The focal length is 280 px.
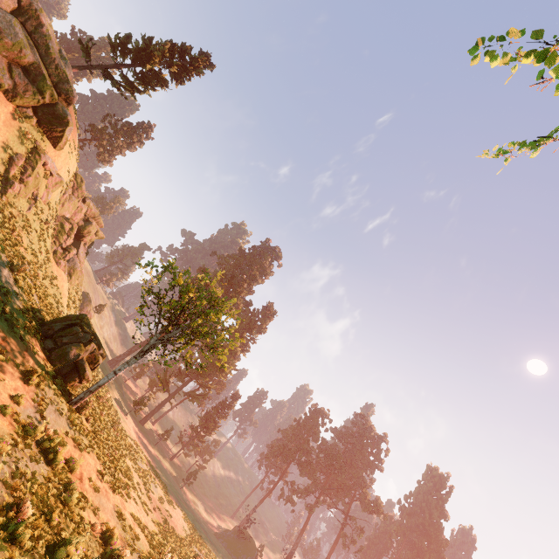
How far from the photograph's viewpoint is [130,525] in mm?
12062

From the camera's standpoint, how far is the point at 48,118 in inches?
727

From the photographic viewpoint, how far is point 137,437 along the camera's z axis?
35406 millimetres

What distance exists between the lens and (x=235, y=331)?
182ft

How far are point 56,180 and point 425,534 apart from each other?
91923mm

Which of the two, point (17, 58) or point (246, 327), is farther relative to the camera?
point (246, 327)

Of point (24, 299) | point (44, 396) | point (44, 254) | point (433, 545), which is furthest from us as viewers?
point (433, 545)

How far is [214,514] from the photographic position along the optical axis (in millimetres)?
56219

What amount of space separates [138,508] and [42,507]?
12.3 metres

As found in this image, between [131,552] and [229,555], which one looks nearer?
[131,552]

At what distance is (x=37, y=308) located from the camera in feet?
51.6

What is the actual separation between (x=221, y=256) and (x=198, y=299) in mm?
44842

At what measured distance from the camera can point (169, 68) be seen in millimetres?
28906

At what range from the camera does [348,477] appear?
2454 inches

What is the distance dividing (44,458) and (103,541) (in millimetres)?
3366

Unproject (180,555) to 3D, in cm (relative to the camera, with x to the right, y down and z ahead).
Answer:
(-658, 1834, 1855)

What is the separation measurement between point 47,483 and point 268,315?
2076 inches

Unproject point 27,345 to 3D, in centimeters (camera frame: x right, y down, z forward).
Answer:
(-1099, 288, 1219)

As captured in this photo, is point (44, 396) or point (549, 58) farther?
point (44, 396)

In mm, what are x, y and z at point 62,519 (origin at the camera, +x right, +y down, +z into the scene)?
(-6188, 6836, 7969)

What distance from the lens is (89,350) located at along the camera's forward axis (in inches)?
599

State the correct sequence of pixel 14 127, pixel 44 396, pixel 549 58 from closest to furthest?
pixel 549 58
pixel 44 396
pixel 14 127

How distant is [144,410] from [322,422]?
38398 mm
